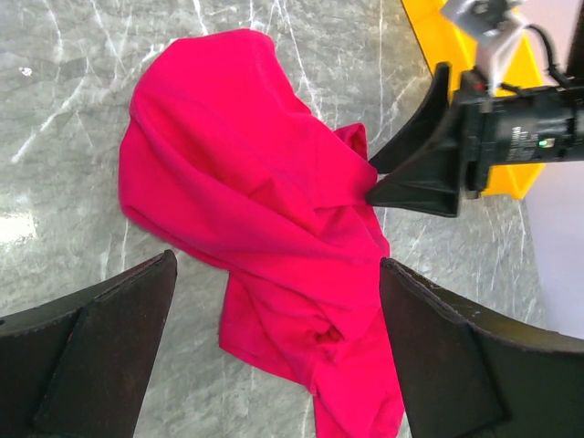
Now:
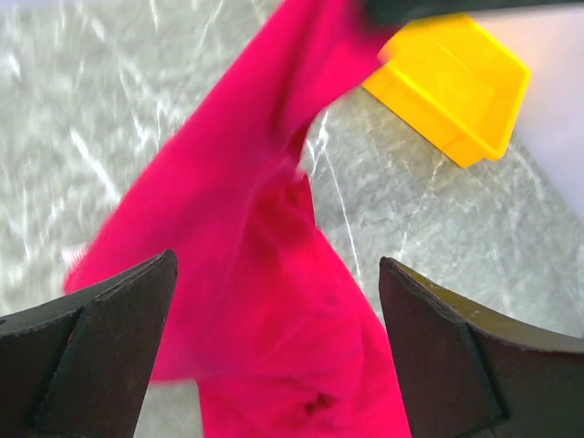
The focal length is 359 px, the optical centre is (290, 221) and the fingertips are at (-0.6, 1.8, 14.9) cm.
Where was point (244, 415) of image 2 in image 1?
[262, 320]
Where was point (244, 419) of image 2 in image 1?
[261, 324]
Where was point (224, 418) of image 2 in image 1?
[243, 317]
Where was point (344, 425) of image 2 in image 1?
[342, 361]
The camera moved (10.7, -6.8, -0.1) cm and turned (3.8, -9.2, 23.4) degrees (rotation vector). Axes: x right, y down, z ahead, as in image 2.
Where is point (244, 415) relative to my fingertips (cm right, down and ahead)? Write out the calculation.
Same point in image 1: (262, 320)
Lens distortion: small
With the camera's turn undone = (262, 320) rotated by (-3.8, 9.2, -23.4) degrees = (366, 338)
Shift in x = 366 − 244 = 122 px
Pixels from centre = 366 − 290 = 76 px
Depth = (focal length × move right − pixels from centre × move ahead) / shift = (359 × 10.7 − 76 × (-0.1)) / 122 = (3841.3 − (-7.6)) / 122 = 3848.9 / 122 = 31.5 cm
Right of the camera ≈ -4.2 cm
Down from the camera ≈ 17.2 cm
From the fingertips = (right, down, depth) − fingertips = (-4.2, 17.2, 31.5) − (-0.6, 1.8, 14.9) = (-3.6, 15.4, 16.6) cm
Would closing now pinch that exact spot? no
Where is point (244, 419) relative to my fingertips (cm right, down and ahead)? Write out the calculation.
Same point in image 1: (261, 324)
Lens distortion: small
With the camera's turn undone = (261, 324) rotated by (-3.8, 9.2, -23.4) degrees = (367, 342)
Shift in x = 367 − 244 = 123 px
Pixels from centre = 367 − 290 = 77 px
Depth = (focal length × move right − pixels from centre × move ahead) / shift = (359 × 10.7 − 77 × (-0.1)) / 123 = (3841.3 − (-7.7)) / 123 = 3849 / 123 = 31.3 cm
Right of the camera ≈ -4.1 cm
Down from the camera ≈ 17.5 cm
From the fingertips = (right, down, depth) − fingertips = (-4.1, 17.5, 31.3) − (-0.6, 1.8, 14.9) = (-3.5, 15.7, 16.4) cm
Would closing now pinch that exact spot? no
